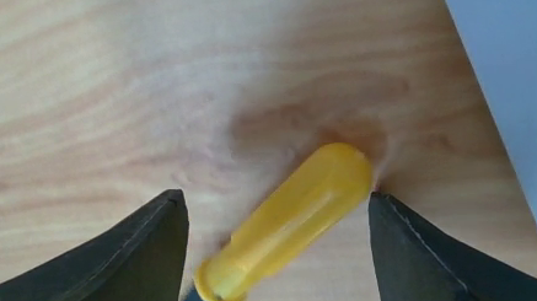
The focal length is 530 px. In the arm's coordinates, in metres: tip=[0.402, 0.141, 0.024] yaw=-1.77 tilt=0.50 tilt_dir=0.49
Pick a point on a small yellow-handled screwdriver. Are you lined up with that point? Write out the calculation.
Small yellow-handled screwdriver: at (291, 222)
Spot straight below the gripper: (263, 203)
Error right in the image ≈ 0.010 m
Error up in the image ≈ -0.002 m
Image right, in the arm's axes = (cos(yaw), sin(yaw)) = (cos(-1.77), sin(-1.77)) = (-0.198, -0.980)
Image up, in the arm's axes = (-sin(yaw), cos(yaw)) = (0.980, -0.198)
Move = error right * image right + error up * image up = 0.010 * (-0.198, -0.980) + (-0.002) * (0.980, -0.198) = (-0.004, -0.009) m
Target = tip + move = (0.402, 0.141) + (-0.004, -0.009) = (0.398, 0.132) m
Length of the move = sqrt((-0.004)^2 + (-0.009)^2) = 0.010 m
Lined up (within 0.02 m)? 0.010 < 0.02, so yes
